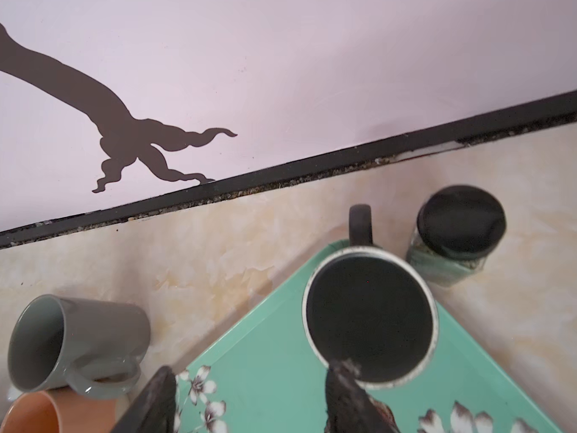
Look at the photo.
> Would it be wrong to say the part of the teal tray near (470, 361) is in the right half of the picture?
No
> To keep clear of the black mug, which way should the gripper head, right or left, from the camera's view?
Left
